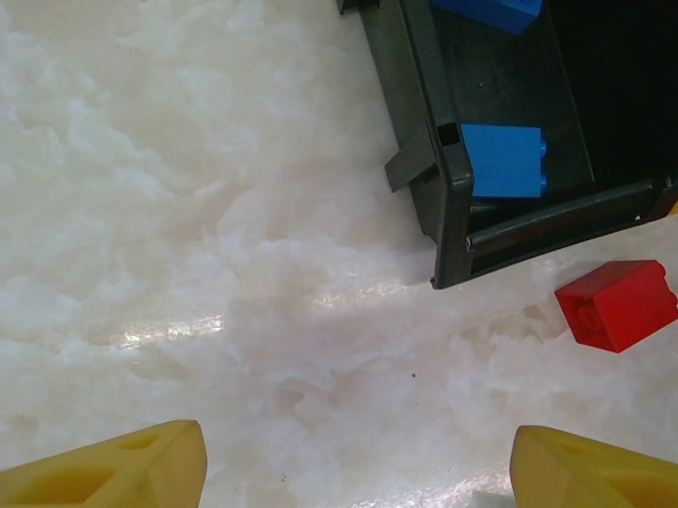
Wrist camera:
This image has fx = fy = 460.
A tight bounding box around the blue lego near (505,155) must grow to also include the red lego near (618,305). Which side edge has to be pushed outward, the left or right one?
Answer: right
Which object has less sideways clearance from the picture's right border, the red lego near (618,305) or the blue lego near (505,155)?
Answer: the red lego
